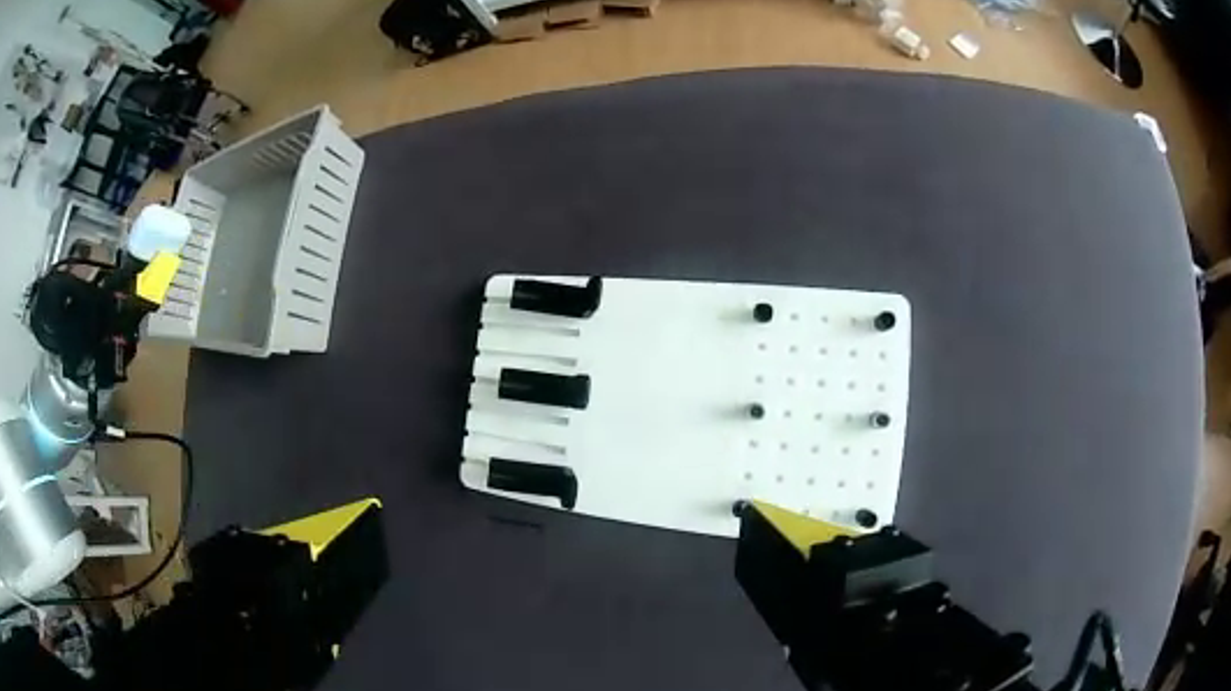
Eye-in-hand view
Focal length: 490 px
Query: To push the box seen at column 283, row 242 off the nearer of the photo's left and right edges, which side of it do I poke, right or left?
a: right b: left
Result: a: right
Query: Which way should the camera pan to push the box seen at column 283, row 242 out of the frame as quickly as possible: right or left?
a: left b: right
Result: b: right
